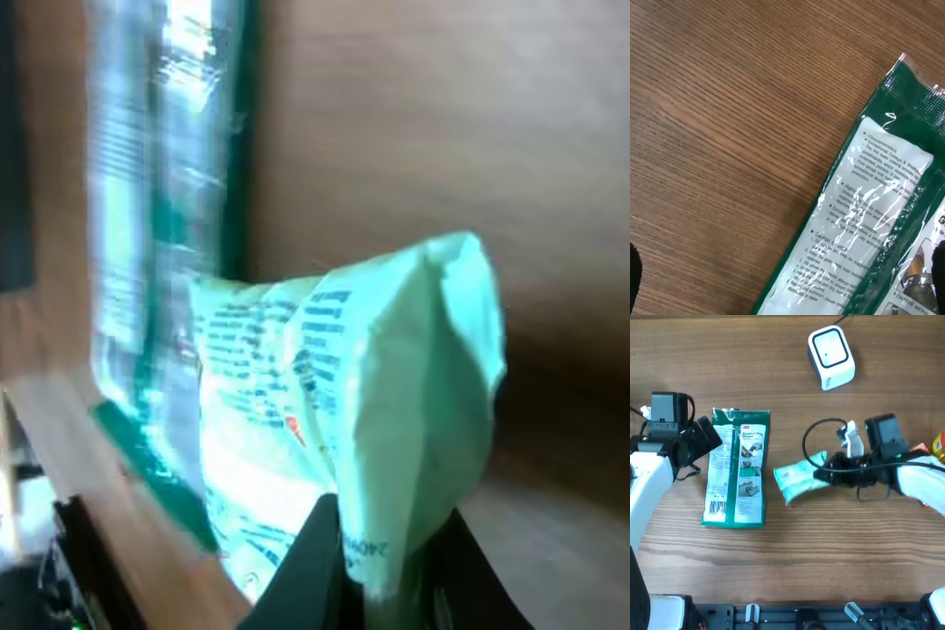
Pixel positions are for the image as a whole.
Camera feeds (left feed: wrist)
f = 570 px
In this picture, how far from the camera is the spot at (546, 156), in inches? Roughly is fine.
4in
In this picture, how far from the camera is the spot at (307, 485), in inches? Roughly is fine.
4in
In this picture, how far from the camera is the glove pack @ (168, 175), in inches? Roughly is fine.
9in
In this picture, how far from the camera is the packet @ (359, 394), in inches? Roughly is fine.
3in
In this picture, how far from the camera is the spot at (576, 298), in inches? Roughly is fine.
4in
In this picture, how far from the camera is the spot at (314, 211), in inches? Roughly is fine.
7in
